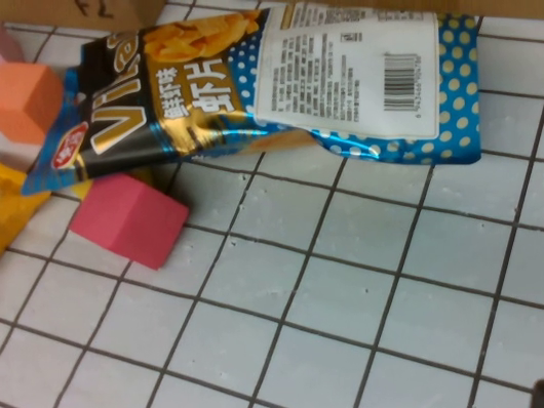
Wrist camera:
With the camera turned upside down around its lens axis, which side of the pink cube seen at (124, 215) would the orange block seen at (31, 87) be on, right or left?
Right.

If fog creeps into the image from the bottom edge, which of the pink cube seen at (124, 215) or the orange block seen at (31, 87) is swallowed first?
The pink cube.

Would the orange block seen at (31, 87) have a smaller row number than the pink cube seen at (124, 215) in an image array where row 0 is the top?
Yes.

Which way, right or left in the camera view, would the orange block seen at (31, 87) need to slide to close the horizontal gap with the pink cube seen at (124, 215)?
Right.

